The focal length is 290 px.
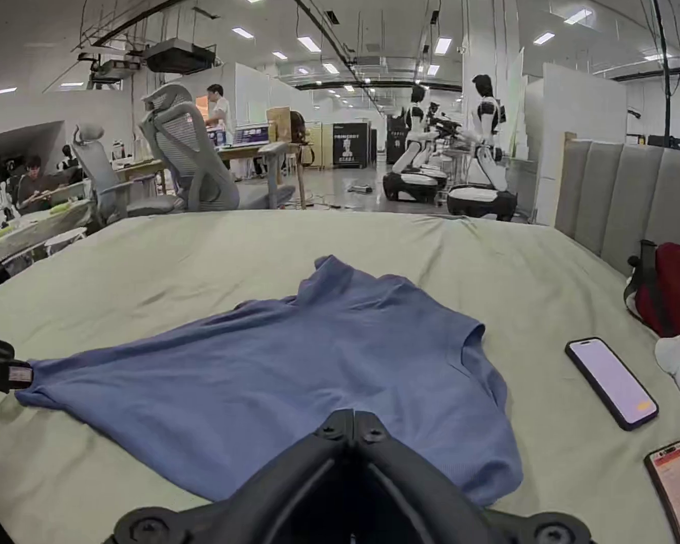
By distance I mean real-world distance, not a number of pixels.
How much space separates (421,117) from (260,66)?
7.001m

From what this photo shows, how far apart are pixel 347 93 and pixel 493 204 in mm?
6506

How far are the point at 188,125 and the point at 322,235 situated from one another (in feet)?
2.442

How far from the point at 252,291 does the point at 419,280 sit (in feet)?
0.996

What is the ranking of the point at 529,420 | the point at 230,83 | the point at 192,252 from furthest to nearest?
the point at 230,83, the point at 192,252, the point at 529,420

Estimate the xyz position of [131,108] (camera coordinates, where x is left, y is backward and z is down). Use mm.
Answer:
(5527, -5687, -4312)

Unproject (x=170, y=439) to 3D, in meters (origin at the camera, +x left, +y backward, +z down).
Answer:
(0.157, -0.209, 0.149)

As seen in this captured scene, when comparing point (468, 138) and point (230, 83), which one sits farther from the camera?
point (230, 83)

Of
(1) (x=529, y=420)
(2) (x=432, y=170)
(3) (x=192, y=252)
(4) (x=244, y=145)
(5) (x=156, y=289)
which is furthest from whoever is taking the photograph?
(2) (x=432, y=170)

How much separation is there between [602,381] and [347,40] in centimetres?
949.2

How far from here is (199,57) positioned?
527.0cm

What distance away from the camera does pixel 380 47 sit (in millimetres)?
6695

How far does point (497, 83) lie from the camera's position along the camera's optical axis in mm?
4322

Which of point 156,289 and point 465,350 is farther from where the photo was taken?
point 156,289

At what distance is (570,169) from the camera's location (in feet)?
2.518

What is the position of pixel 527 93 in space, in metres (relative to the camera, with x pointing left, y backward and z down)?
(-2.233, -2.656, -2.222)

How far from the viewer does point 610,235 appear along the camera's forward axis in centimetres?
57.7

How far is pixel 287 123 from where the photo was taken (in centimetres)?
188.9

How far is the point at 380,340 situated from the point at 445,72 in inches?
346.52

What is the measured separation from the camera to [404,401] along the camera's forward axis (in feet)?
0.796

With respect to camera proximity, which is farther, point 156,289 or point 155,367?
point 156,289

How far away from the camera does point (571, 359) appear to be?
0.983 ft

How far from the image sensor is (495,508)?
15.8cm
